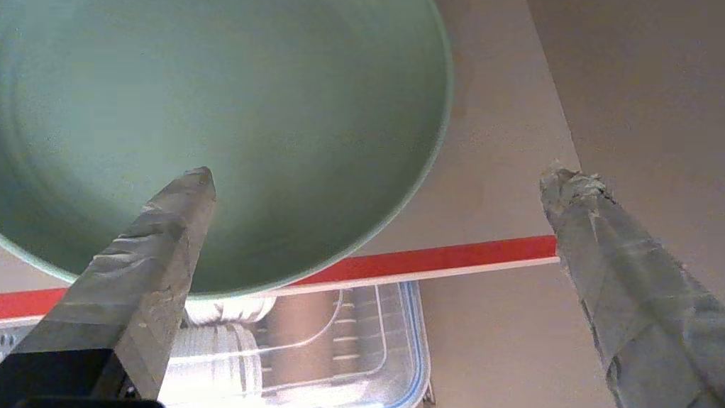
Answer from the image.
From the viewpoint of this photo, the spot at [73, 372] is 65 millimeters away.
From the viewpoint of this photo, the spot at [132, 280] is 83 millimeters away.
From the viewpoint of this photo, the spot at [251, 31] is 221 millimeters away.
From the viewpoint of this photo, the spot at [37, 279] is 168 millimeters away.
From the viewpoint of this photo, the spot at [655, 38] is 171 millimeters away.
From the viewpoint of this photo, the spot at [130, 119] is 195 millimeters away.
